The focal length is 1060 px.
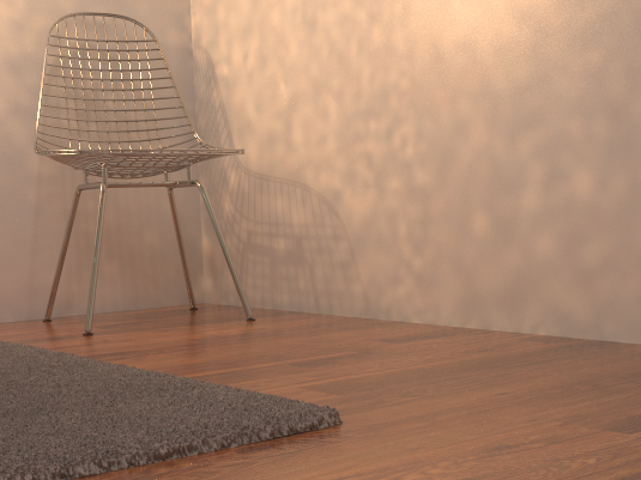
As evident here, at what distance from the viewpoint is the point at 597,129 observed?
221 cm

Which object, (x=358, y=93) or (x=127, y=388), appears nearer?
(x=127, y=388)

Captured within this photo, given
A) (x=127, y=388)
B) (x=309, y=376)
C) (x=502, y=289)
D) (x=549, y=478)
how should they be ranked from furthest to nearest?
1. (x=502, y=289)
2. (x=309, y=376)
3. (x=127, y=388)
4. (x=549, y=478)

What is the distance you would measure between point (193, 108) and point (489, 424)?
2262 millimetres

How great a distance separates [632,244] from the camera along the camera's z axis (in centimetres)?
215

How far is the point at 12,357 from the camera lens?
2.15 metres

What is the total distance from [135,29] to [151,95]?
20 centimetres

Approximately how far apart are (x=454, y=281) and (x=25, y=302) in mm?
1326

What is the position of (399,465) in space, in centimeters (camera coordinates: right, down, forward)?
(9, 26, 122)

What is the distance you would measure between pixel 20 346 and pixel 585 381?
1.24 m

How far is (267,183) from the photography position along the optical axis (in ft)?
10.4

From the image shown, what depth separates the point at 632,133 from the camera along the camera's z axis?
2.14 metres

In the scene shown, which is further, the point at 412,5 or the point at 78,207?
the point at 78,207

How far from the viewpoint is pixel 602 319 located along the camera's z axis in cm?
222

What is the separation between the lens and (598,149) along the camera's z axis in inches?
87.1

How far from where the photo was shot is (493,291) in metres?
2.47

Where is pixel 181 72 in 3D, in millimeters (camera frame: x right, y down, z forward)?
(-444, -535, 3458)

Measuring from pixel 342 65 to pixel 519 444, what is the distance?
5.74ft

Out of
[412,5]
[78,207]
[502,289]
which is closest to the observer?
[502,289]

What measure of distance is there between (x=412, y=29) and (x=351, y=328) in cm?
75

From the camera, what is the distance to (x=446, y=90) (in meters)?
2.56

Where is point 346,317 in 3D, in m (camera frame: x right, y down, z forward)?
(0.07, 0.21, 2.88)
